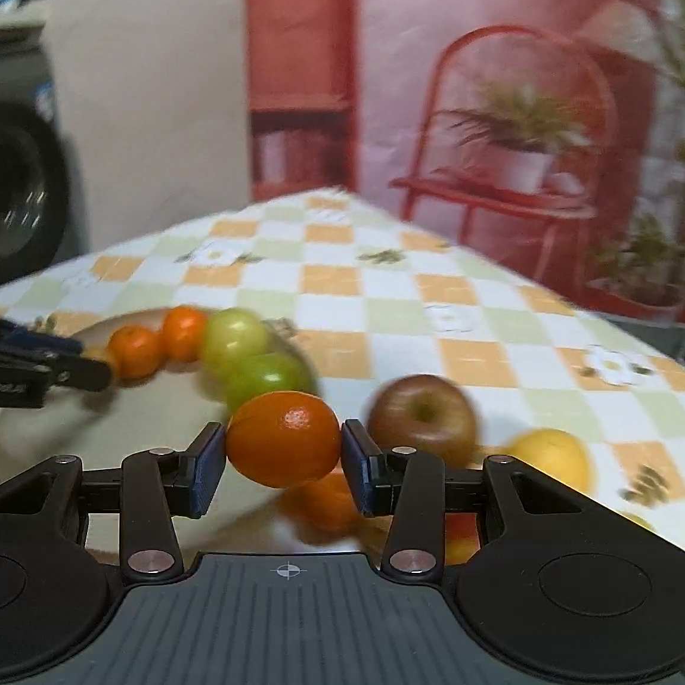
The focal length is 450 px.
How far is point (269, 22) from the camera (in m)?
0.66
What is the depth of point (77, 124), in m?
1.10
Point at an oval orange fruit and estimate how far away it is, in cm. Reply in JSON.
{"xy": [281, 436], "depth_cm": 13.1}
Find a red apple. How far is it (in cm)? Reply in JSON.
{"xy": [421, 411], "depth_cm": 19.8}
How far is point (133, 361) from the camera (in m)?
0.27
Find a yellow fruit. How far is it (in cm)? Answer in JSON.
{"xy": [553, 452], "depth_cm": 17.3}
